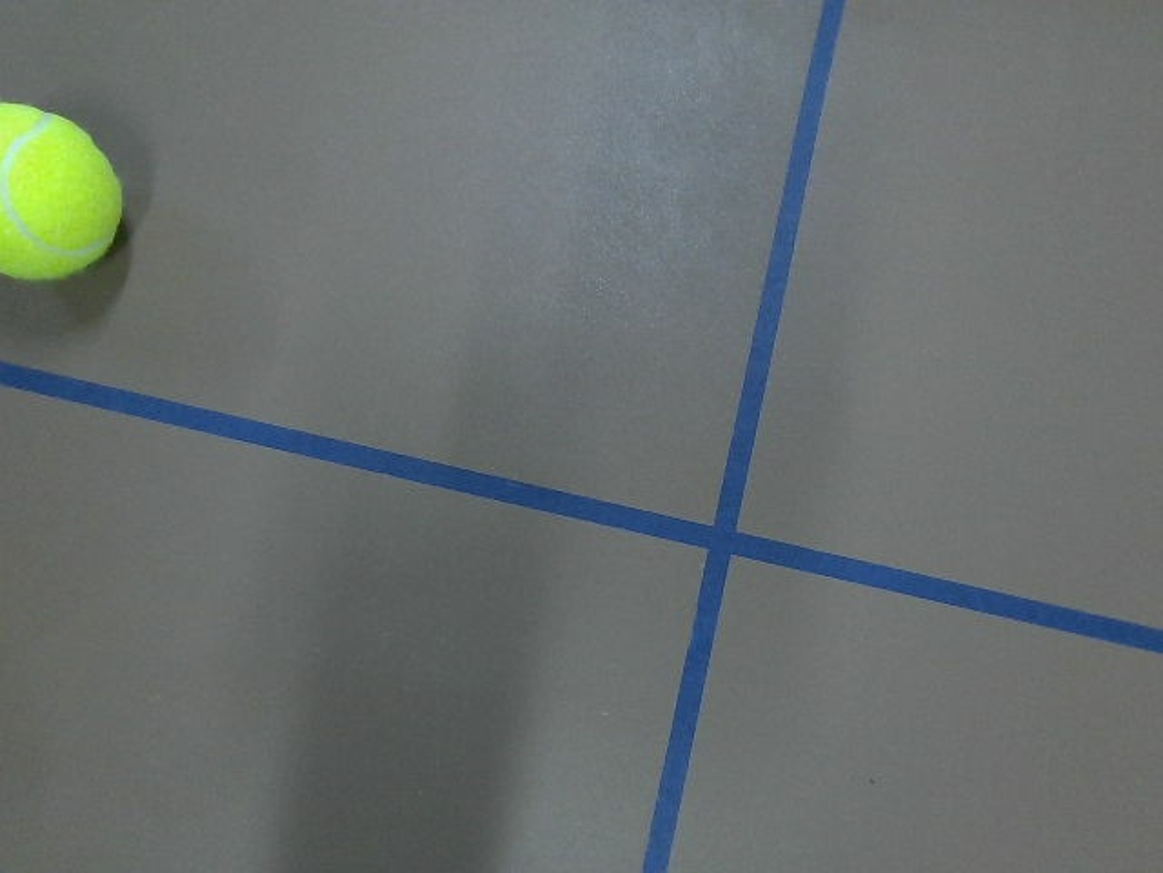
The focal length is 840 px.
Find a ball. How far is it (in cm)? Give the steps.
Position in the image: (53, 191)
Edges: (62, 117), (62, 279)
Apparent span = 279 − 117 = 162 px
Real span ≈ 6.3 cm
Depth = focal length × real span ÷ apparent span = 840 × 6.3 ÷ 162 = 32.7 cm
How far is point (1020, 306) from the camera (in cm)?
38.4
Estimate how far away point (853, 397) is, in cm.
37.6
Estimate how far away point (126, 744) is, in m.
0.346
